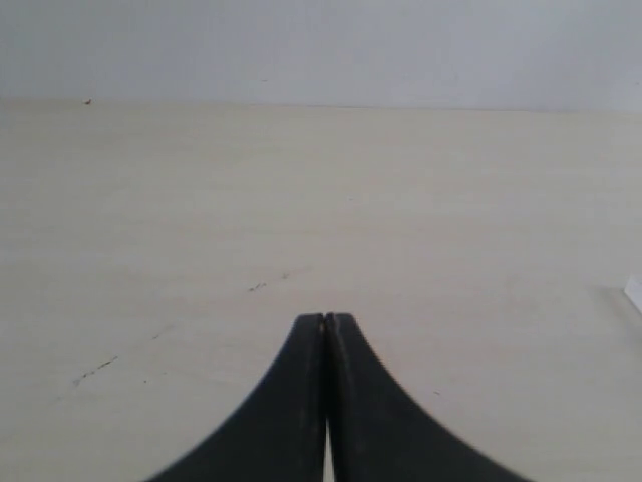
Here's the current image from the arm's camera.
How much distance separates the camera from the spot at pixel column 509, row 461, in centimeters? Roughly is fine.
Approximately 28 cm.
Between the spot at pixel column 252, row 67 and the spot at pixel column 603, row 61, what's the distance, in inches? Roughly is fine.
Approximately 18 in.
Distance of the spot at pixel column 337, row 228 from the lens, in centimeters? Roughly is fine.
Approximately 45 cm.
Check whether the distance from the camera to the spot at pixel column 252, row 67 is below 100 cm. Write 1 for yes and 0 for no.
1
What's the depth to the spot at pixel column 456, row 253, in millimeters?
Approximately 425 mm.
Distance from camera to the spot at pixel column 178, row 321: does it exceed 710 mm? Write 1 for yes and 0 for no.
0
